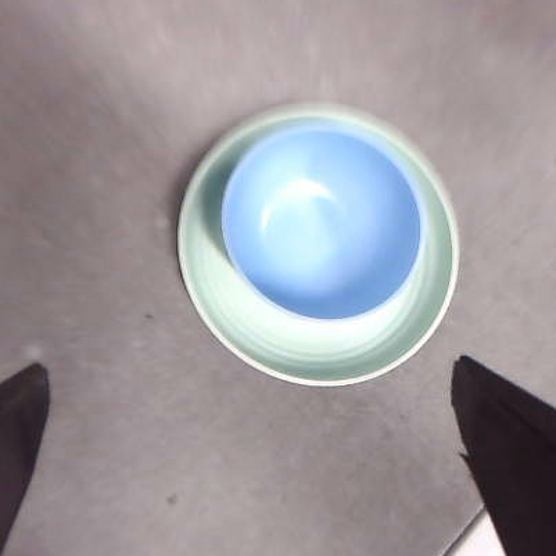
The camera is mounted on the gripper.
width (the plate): 208mm
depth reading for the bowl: 464mm
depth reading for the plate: 461mm
